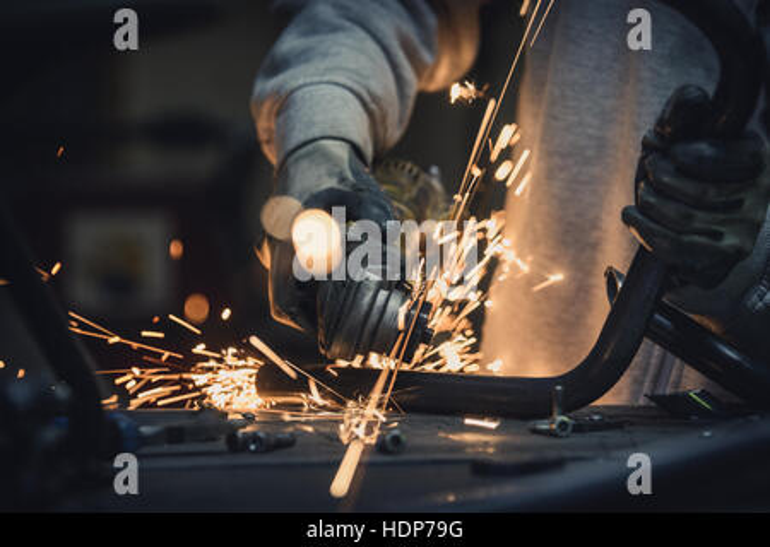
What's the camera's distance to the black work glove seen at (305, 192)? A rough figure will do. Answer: 90 cm
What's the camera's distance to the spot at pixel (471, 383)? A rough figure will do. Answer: 80 cm
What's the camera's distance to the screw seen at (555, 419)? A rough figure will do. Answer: 75 cm
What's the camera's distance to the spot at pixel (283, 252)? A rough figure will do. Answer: 88 cm
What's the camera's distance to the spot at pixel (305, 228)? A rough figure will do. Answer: 85 cm
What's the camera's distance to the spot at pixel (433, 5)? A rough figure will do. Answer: 112 cm
